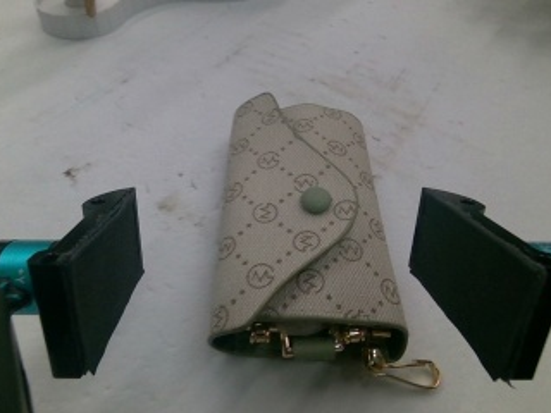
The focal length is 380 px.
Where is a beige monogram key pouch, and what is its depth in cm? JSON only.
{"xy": [307, 305], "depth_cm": 11.2}
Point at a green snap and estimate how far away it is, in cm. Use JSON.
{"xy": [314, 197], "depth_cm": 12.8}
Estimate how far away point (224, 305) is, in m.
0.113
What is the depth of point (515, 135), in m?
0.203
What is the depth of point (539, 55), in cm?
25.6
